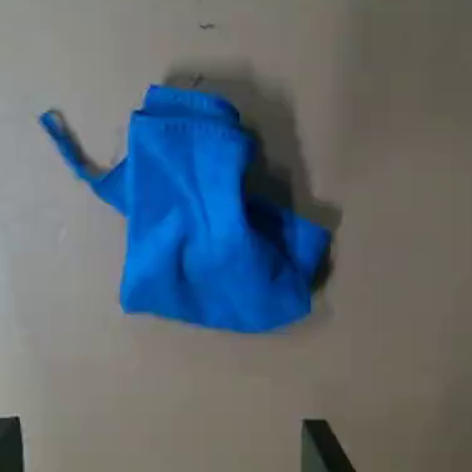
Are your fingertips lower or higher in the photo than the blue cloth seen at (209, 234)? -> Lower
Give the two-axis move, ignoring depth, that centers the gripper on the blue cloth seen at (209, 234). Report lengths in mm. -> Right: 18 mm, then up: 52 mm
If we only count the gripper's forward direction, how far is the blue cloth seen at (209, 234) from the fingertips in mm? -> 121 mm
